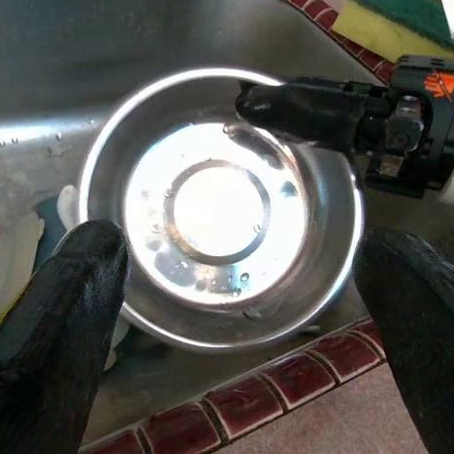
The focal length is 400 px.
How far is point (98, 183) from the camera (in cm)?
18.5
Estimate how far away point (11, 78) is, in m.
0.32
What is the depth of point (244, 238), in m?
0.20
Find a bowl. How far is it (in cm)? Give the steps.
Position in the image: (240, 221)
Edge pixels: (163, 78), (281, 339)
Size in the image = √((281 - 163)² + (339 - 78)²) = 286 px
Real size ≈ 13.4 cm
Distance = focal length · real size / size in the image = 400 · 13.4 / 286 = 18.7 cm
